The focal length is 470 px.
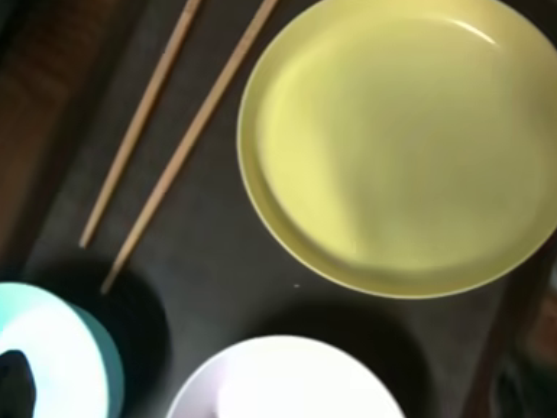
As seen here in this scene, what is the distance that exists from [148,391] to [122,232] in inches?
3.84

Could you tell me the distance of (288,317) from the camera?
0.270 m

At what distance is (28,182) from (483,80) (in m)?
0.295

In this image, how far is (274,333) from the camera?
0.883ft

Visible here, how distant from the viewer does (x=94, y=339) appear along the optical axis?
0.236 m

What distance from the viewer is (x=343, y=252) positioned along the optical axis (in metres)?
0.272

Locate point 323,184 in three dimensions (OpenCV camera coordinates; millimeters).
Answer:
(26, -14, 282)

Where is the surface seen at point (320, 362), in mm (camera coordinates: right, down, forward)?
(20, 76, 233)

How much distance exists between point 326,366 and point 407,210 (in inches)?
3.97

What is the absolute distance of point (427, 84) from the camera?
0.286 meters

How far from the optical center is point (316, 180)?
0.282 meters

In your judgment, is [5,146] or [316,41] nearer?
[316,41]

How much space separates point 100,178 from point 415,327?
0.213 m

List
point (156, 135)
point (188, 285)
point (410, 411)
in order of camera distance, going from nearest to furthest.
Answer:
point (410, 411)
point (188, 285)
point (156, 135)

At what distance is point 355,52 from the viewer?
0.964ft

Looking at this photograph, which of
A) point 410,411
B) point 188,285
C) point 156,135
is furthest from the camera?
point 156,135

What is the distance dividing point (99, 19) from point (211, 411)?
0.884ft

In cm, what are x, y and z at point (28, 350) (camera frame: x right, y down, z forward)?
(-15.3, 8.7, 27.6)

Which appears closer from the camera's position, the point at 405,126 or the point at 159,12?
the point at 405,126

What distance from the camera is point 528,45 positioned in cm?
26.9

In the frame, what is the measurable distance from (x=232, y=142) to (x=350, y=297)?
0.118 meters

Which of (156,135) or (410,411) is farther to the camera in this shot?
(156,135)

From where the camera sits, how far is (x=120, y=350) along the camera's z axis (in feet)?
0.906
